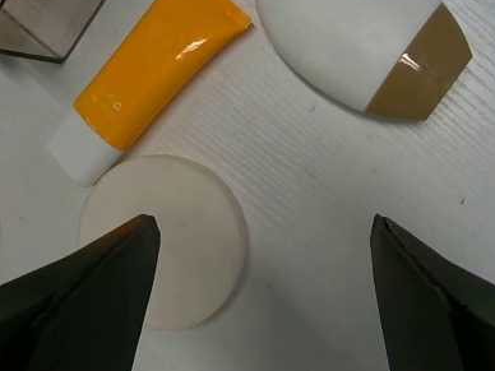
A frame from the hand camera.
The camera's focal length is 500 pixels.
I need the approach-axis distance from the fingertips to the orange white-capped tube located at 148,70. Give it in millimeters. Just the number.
103
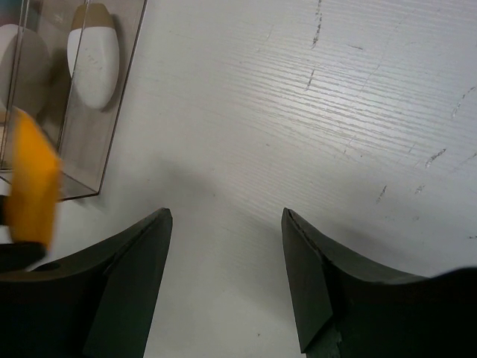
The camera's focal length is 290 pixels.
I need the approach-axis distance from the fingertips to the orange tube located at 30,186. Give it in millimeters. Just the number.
19
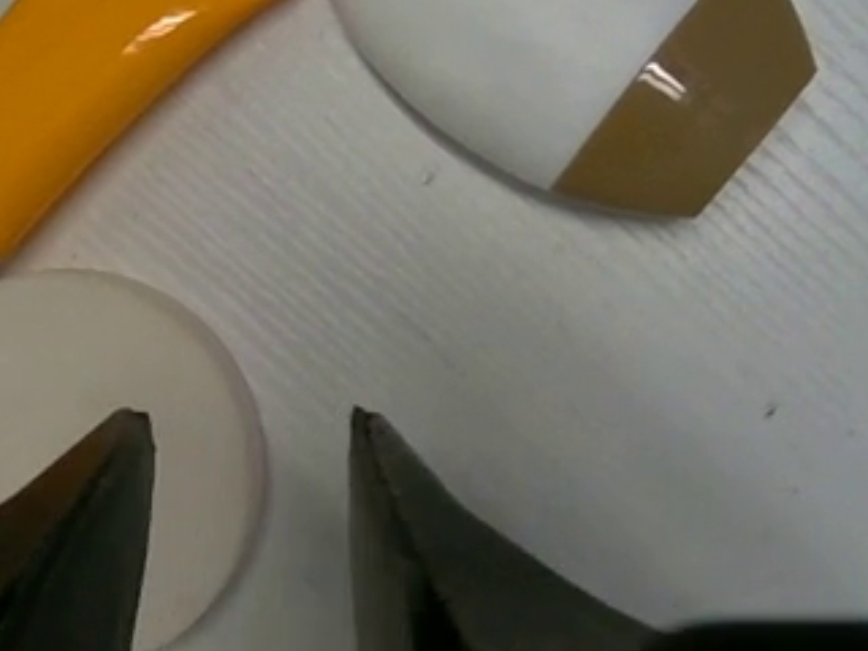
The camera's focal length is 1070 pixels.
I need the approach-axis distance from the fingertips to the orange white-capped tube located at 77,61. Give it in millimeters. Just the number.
98
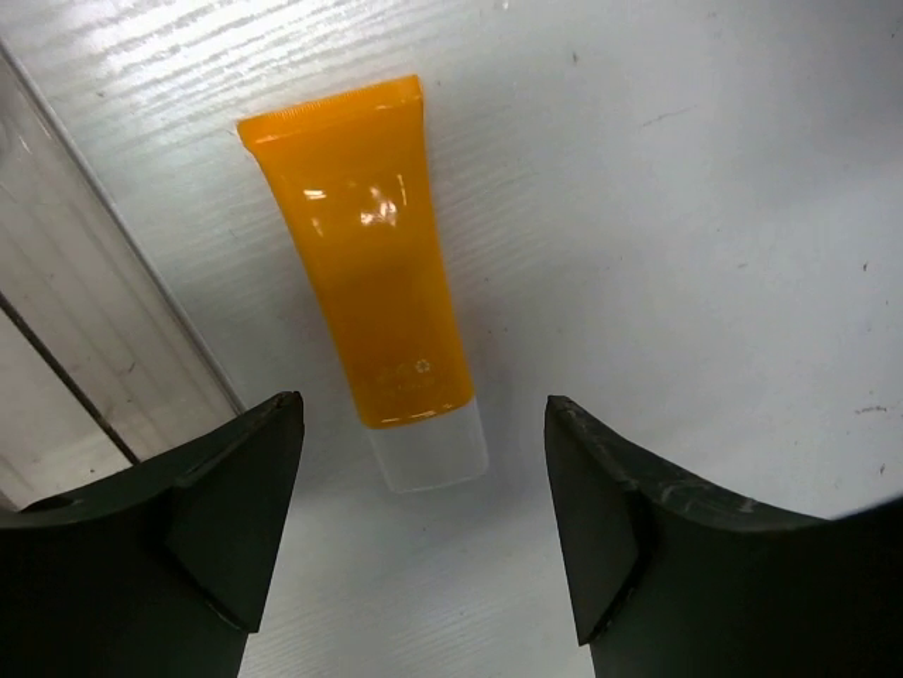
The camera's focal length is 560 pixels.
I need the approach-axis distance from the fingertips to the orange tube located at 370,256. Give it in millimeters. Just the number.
27
